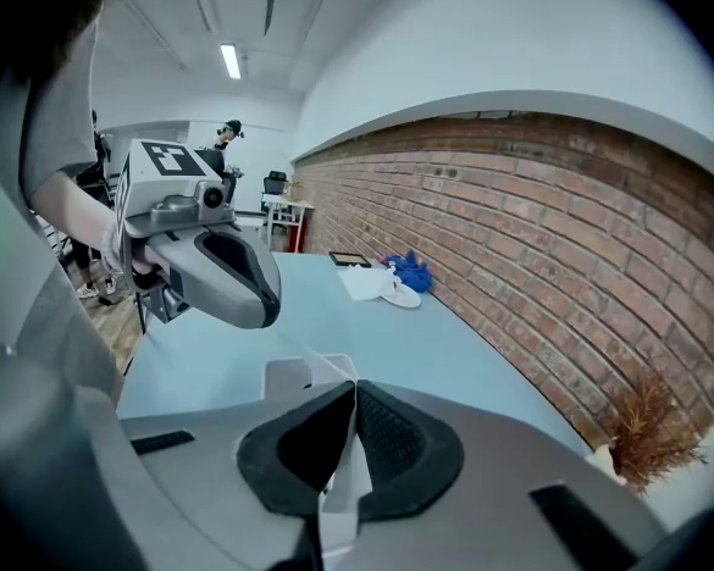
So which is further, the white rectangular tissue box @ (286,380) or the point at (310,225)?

the point at (310,225)

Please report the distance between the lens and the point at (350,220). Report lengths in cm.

It's 128.4 centimeters away.

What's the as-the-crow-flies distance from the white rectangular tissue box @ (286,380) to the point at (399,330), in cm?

Looks like 29.4 centimeters.

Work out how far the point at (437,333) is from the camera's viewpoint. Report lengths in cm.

46.3 centimeters.

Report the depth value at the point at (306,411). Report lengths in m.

It's about 0.066 meters away.

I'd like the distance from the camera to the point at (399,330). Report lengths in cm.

It's roughly 43.9 centimeters from the lens.

